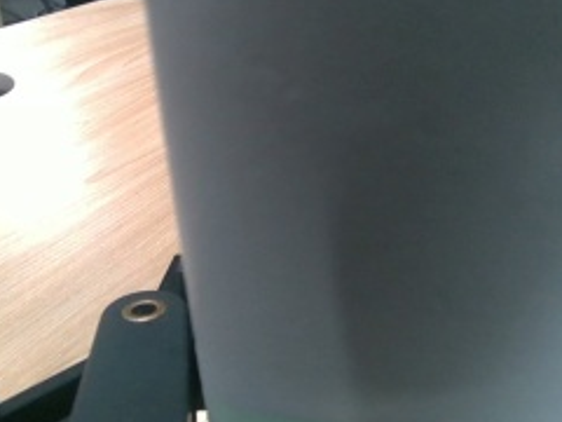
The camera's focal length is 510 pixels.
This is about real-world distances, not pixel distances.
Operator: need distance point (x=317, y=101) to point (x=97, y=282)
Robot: Estimated: 26.4 cm.
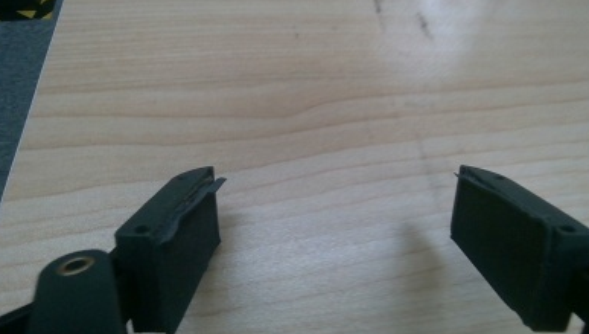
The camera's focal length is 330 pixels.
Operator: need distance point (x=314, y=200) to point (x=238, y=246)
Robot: Estimated: 3.0 cm.
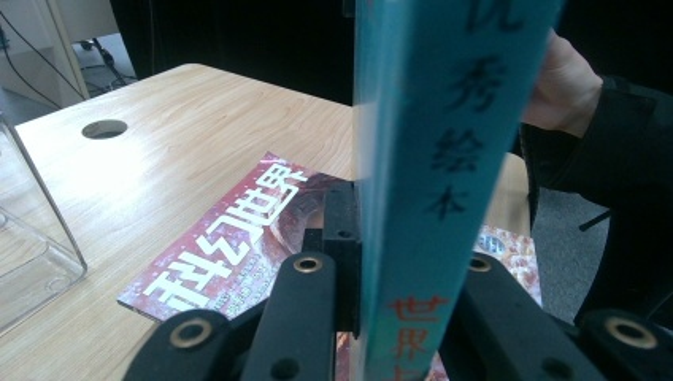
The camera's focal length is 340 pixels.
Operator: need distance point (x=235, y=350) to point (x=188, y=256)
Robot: Estimated: 19.7 cm.
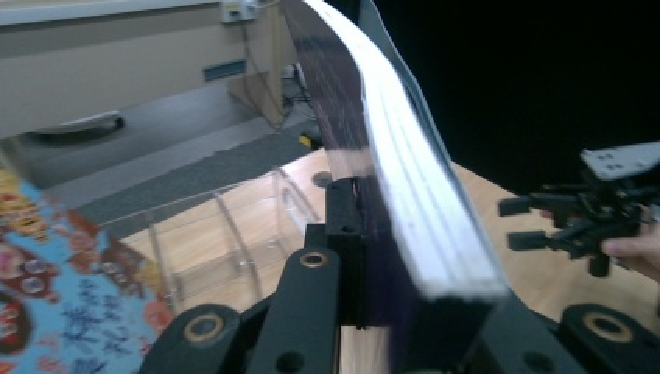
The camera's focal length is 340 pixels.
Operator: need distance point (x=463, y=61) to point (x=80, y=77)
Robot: Estimated: 143.6 cm.
